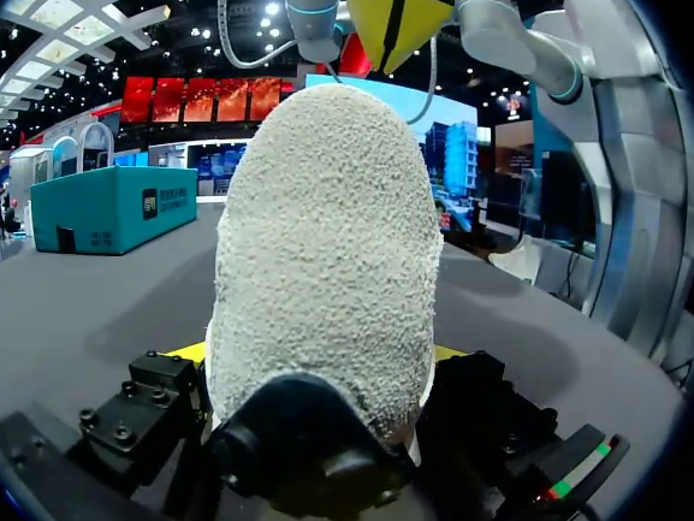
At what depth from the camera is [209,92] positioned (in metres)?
3.969

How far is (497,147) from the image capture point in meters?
4.162

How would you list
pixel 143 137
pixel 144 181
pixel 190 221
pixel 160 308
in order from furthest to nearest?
pixel 143 137
pixel 190 221
pixel 144 181
pixel 160 308

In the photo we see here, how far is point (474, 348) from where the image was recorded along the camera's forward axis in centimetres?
16.7

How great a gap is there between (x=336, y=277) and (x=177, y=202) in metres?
0.581

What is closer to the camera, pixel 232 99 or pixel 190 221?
pixel 190 221

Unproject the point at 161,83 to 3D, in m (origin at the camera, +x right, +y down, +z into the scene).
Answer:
(-3.976, -3.868, 3.415)

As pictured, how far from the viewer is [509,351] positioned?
0.520 ft

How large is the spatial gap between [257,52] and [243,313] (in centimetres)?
579.0

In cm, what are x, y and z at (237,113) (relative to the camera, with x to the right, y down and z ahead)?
(-226.3, -309.6, 436.3)

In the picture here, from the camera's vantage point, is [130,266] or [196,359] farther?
[130,266]

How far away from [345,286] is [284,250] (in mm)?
16

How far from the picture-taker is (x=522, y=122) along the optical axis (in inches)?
135.10

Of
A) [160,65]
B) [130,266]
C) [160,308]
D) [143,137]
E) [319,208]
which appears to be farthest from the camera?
[143,137]

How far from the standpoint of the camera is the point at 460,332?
18.9 cm

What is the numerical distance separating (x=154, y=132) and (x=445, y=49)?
612.6 centimetres

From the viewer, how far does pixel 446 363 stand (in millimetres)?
74

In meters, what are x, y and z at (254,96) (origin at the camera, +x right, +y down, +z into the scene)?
(-1.913, -3.478, 4.340)

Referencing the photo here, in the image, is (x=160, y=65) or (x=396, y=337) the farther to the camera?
(x=160, y=65)

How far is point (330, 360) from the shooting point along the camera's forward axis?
0.185ft

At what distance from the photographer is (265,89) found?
14.249 ft

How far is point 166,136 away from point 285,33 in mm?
3326

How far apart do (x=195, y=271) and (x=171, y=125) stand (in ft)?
19.279
